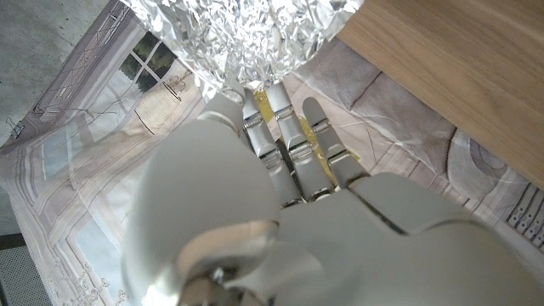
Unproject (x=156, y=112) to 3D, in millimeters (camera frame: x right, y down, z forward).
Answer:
(-290, -109, 494)

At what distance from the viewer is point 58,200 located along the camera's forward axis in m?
0.461

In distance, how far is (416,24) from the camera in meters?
0.284

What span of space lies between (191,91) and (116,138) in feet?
0.765

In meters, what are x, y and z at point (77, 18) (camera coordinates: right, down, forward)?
(-0.635, -0.429, 0.633)

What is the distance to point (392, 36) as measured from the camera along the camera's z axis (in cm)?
32.6

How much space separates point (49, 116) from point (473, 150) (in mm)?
1132

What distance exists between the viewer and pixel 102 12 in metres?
0.630

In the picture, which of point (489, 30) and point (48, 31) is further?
point (48, 31)

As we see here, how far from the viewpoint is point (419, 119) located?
364 millimetres

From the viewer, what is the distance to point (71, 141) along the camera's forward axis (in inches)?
21.14

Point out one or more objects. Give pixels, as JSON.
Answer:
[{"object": "foil", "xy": [243, 31]}]

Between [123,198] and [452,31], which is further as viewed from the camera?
[123,198]

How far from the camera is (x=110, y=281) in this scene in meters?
0.393

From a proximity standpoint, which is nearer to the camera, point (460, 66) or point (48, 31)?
point (460, 66)

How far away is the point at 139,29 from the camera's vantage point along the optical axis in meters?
0.599

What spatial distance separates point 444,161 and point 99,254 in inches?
27.78

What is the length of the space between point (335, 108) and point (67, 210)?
0.649 m
